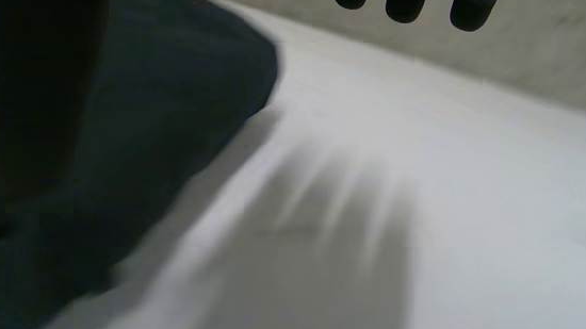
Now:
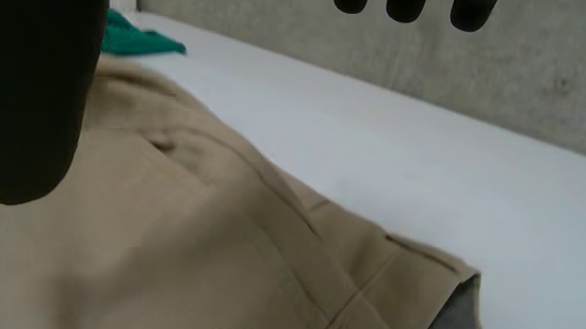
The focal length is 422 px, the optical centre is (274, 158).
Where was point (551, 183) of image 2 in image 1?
[395, 75]
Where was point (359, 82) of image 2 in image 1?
[242, 7]
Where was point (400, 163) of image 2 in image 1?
hidden
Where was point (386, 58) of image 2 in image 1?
out of view
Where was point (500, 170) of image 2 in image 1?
[355, 66]
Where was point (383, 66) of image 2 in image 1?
out of view
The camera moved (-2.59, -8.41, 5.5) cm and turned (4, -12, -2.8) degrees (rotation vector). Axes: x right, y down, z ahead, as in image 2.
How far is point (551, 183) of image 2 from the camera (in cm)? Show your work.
Same point in image 1: (395, 75)
Lens distortion: small
With the camera's turn undone = (395, 75) rotated by (-4, 12, 2.8) degrees = (500, 108)
Disparity in y = 108 - 183 = -75 px
Pixels from centre = 108 - 158 = -50 px
Depth = (focal length * move down - pixels from centre * move ahead) / disparity = (422 * (-8.41) - (-50) * 5.5) / (-75) = (-3549.02 - (-275)) / (-75) = -3274.02 / (-75) = 43.7 cm
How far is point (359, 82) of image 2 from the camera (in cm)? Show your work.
Same point in image 1: (242, 7)
Lens distortion: small
With the camera's turn undone = (242, 7) rotated by (-4, 12, 2.8) degrees = (337, 39)
Disparity in y = 39 - 82 = -43 px
Pixels from centre = 39 - 158 = -119 px
Depth = (focal length * move down - pixels from centre * move ahead) / disparity = (422 * (-8.41) - (-119) * 5.5) / (-43) = (-3549.02 - (-654.5)) / (-43) = -2894.52 / (-43) = 67.3 cm
